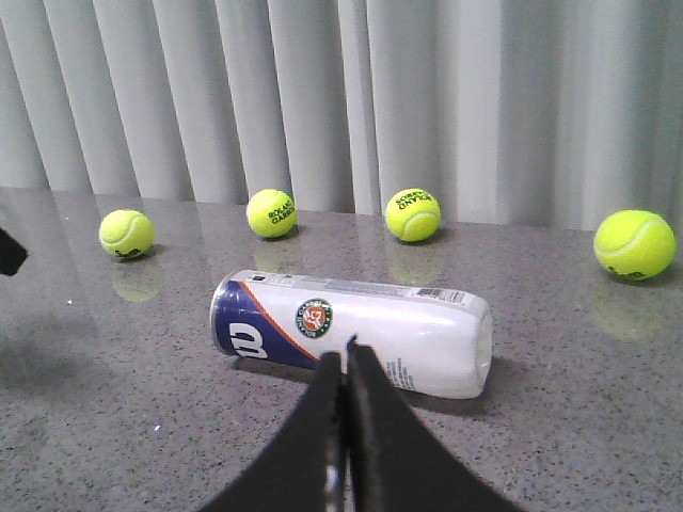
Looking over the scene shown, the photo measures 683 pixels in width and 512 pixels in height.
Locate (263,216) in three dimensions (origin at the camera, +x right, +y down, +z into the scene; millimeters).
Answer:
(-100, -37, 700)

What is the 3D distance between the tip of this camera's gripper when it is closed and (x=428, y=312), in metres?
0.237

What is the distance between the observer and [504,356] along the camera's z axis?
41.1 cm

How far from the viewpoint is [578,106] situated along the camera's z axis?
624 mm

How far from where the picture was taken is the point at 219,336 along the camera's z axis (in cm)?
40.8

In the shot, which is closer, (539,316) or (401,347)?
(401,347)

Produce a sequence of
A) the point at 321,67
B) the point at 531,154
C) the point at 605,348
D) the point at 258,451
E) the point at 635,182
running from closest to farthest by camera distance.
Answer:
the point at 258,451, the point at 605,348, the point at 635,182, the point at 531,154, the point at 321,67

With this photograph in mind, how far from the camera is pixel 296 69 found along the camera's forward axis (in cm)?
75.6

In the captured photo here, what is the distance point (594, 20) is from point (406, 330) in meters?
0.444

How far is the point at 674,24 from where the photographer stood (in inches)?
21.61

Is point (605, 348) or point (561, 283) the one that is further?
point (561, 283)

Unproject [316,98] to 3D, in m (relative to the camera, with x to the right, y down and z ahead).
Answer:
(-0.032, -0.213, 0.773)

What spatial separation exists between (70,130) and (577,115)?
91.4cm

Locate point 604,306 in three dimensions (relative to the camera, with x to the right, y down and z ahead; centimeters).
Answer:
(23.5, 5.5, 46.7)

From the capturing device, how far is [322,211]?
840mm

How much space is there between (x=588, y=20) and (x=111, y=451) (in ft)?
2.024

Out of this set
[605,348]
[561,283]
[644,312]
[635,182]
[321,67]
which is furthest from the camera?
[321,67]

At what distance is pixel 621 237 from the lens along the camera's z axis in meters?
0.489

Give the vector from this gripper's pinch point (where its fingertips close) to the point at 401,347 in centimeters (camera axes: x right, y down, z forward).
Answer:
(3.9, 3.6, 22.8)

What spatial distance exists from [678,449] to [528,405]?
0.085 m

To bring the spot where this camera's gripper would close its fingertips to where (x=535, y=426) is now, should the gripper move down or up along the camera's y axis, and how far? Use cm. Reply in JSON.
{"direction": "down", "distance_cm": 8.4}

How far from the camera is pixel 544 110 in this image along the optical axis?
642mm

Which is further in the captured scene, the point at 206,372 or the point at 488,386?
the point at 206,372

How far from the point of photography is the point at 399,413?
0.085 metres

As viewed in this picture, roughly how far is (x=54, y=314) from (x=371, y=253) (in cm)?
36.1

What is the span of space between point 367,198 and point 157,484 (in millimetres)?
532

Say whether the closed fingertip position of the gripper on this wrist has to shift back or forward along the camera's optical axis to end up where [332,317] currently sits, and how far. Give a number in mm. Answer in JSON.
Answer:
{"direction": "forward", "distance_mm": 248}
